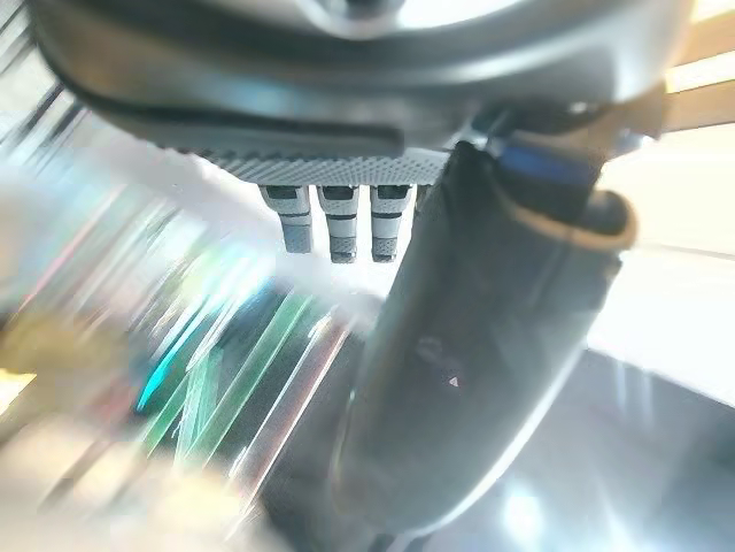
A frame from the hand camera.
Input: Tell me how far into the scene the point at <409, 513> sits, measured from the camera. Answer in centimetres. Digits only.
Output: 7.6
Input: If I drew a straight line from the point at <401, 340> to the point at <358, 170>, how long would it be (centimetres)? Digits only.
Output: 4.0
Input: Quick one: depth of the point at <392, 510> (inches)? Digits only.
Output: 3.0
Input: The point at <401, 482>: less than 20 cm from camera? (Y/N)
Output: Y.
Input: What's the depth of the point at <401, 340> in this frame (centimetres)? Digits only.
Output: 6.8
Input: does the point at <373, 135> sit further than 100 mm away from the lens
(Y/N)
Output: N.
